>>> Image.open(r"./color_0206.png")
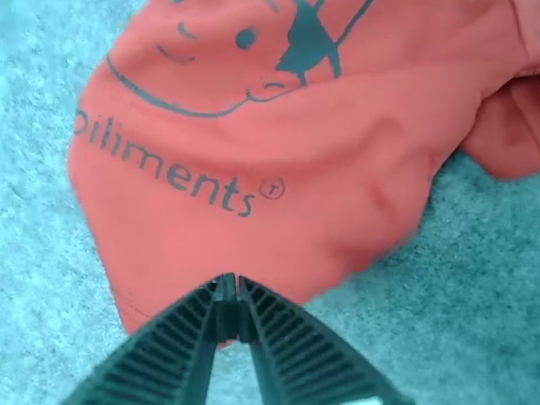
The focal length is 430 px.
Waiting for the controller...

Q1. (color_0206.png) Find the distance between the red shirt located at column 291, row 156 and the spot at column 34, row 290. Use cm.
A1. Roughly 15.0 cm.

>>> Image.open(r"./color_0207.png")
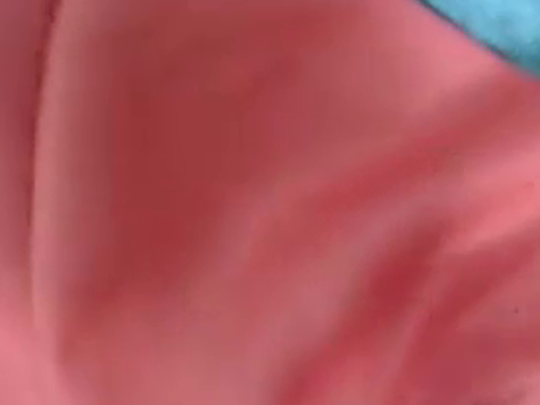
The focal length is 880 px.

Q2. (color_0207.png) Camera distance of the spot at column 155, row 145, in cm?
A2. Roughly 12.7 cm.

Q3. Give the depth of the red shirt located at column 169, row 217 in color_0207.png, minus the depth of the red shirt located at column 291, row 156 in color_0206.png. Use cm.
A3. -5.2 cm.

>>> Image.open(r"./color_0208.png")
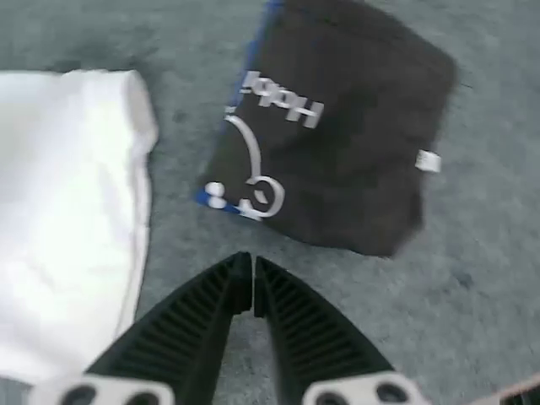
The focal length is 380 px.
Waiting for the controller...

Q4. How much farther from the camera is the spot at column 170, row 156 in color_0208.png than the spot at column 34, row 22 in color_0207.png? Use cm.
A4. 15.9 cm.

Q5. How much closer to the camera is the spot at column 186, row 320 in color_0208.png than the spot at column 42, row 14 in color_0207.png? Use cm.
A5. 2.6 cm.

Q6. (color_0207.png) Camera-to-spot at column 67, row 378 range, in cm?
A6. Roughly 13.8 cm.

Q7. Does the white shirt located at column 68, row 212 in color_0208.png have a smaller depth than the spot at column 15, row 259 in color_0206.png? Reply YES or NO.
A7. NO.

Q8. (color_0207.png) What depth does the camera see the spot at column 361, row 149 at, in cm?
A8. Roughly 12.3 cm.

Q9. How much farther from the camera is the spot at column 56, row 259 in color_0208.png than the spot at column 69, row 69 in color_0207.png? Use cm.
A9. 14.0 cm.

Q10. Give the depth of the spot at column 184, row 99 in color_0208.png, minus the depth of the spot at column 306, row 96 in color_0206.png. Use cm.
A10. 10.6 cm.

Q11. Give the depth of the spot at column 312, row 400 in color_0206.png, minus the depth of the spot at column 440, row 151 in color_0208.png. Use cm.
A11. -24.4 cm.

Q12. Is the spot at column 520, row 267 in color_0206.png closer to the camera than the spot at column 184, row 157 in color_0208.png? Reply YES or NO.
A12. YES.

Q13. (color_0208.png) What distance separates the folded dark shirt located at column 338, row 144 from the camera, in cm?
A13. Roughly 26.2 cm.

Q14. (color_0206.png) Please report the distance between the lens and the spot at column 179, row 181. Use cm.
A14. Roughly 19.4 cm.

